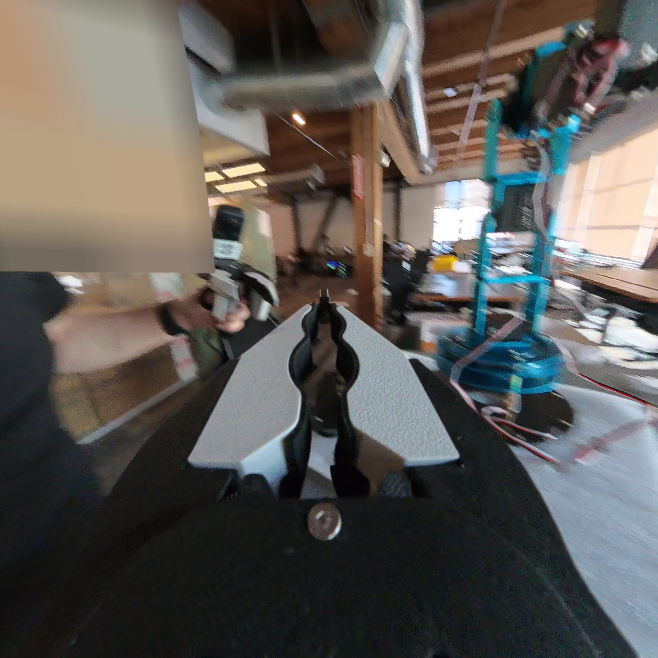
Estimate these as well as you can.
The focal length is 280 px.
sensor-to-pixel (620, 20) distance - 23 cm
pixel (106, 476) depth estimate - 164 cm
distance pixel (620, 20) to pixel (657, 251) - 471 cm
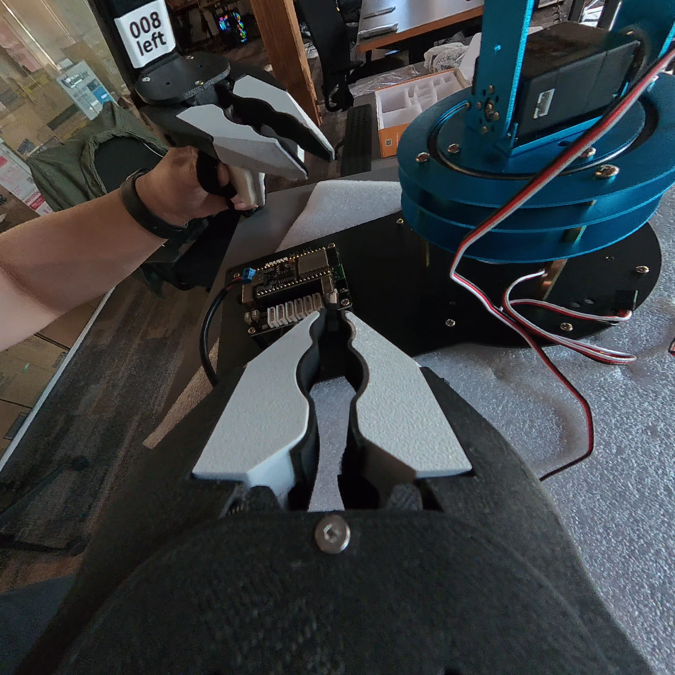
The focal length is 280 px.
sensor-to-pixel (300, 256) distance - 18 cm
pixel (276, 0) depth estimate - 220 cm
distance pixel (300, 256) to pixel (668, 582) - 21 cm
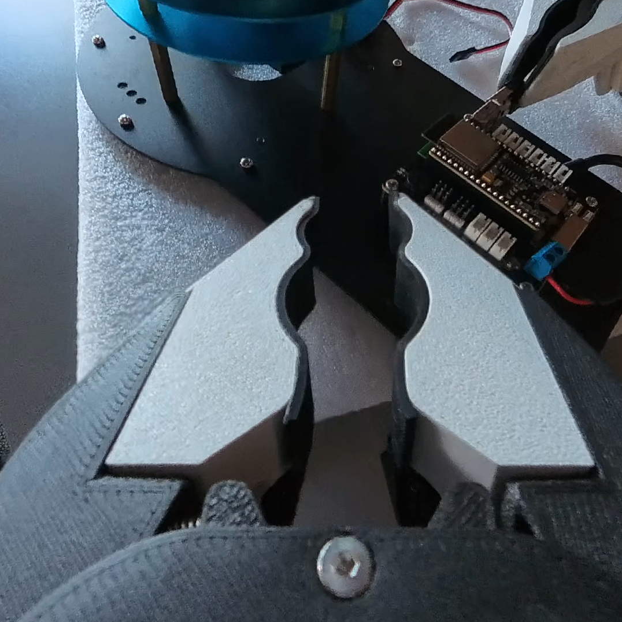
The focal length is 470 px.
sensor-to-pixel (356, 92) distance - 21 cm
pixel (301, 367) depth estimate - 8 cm
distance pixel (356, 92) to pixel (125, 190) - 11 cm
